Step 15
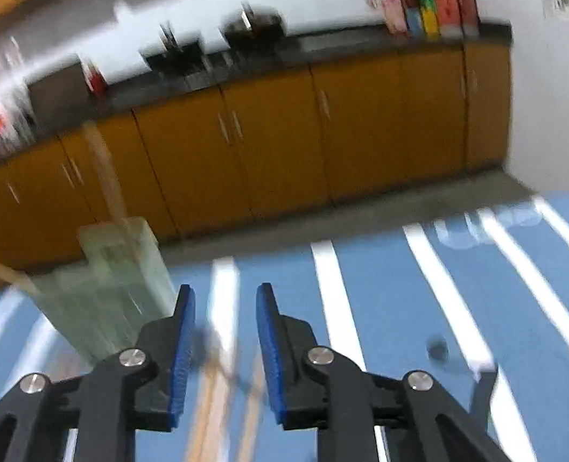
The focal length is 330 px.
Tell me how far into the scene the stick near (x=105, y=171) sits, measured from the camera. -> 1311 mm
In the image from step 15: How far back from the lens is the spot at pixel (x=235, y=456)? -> 234 mm
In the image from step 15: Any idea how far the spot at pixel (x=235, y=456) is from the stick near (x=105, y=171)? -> 1397 mm
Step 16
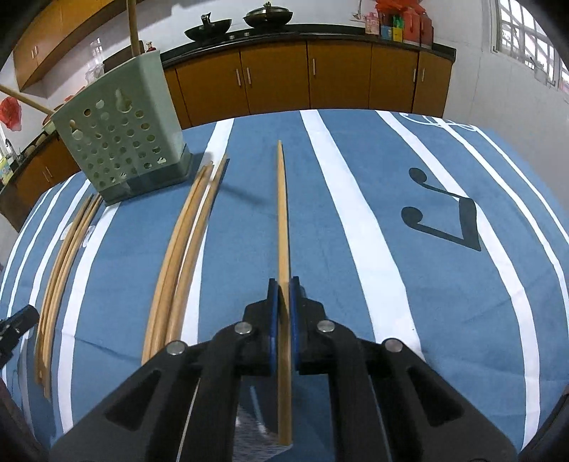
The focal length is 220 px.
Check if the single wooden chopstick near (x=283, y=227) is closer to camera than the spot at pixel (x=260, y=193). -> yes
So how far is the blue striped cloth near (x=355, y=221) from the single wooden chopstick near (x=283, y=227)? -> 55 mm
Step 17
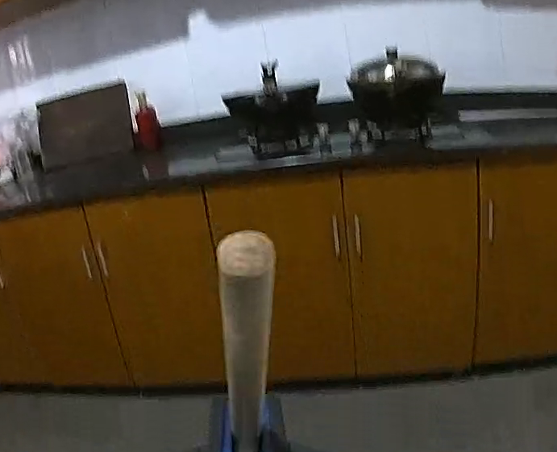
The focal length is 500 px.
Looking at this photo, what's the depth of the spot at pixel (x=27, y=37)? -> 1831 mm
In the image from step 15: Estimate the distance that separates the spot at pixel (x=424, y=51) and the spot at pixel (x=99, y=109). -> 1530 mm
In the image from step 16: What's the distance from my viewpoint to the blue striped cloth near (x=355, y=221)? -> 161 mm
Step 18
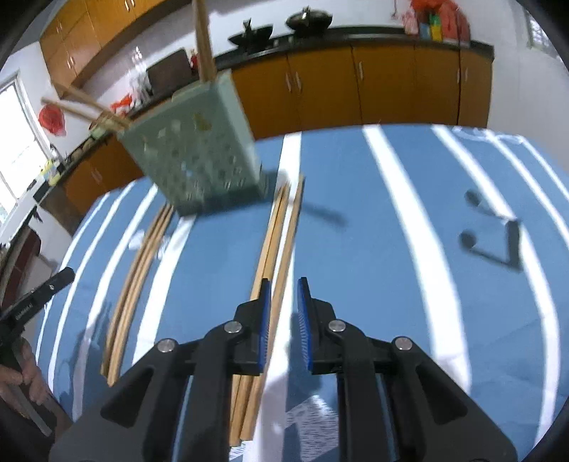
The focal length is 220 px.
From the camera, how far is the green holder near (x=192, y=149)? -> 198 mm
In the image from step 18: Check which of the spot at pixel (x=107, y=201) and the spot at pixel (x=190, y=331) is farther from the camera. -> the spot at pixel (x=107, y=201)
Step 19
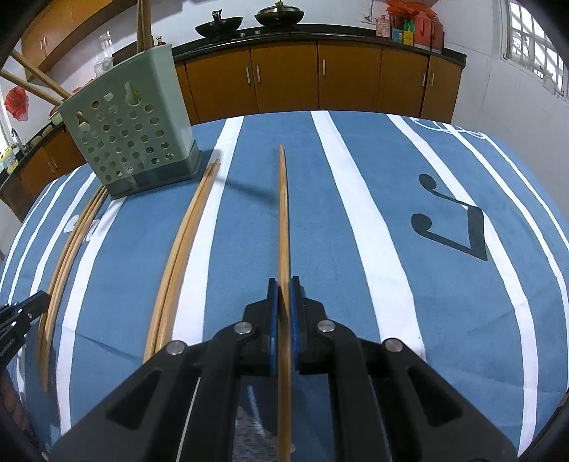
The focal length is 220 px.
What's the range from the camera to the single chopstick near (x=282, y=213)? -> 168 mm
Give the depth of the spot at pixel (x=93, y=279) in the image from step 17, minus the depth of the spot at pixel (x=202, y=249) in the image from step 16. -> 1334 mm
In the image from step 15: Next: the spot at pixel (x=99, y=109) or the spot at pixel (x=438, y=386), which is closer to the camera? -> the spot at pixel (x=438, y=386)
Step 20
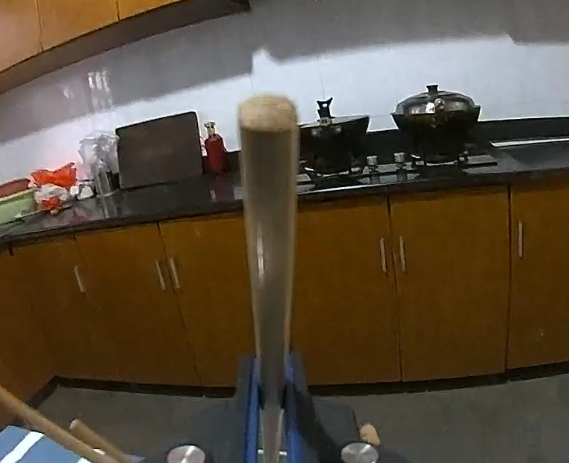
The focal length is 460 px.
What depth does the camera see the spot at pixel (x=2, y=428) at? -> 1492 mm
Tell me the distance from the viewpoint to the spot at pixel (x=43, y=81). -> 2099 mm
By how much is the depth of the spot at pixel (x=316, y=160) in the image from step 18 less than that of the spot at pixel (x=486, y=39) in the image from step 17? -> 1383 mm
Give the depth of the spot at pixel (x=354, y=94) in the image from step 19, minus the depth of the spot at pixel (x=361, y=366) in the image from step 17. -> -371 mm
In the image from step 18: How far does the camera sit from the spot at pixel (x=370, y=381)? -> 51 mm
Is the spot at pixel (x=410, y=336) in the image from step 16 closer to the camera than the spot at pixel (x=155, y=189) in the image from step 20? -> yes
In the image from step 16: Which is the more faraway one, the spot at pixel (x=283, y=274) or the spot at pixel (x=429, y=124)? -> the spot at pixel (x=429, y=124)
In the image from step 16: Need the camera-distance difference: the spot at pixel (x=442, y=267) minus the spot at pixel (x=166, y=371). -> 76 mm
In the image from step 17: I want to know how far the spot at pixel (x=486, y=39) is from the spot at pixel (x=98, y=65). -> 1507 mm
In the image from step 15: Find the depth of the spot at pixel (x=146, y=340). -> 85 mm
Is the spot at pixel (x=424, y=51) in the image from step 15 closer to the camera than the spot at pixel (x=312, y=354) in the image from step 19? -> no
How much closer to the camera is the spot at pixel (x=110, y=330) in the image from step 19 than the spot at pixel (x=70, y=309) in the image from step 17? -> 1428 mm
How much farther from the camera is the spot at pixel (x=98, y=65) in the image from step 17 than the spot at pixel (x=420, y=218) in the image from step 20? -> 492 mm
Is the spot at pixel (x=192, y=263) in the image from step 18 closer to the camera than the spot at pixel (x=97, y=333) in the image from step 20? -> yes
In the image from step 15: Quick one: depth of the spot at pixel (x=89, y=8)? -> 1308 mm
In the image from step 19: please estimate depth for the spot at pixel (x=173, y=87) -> 154 mm
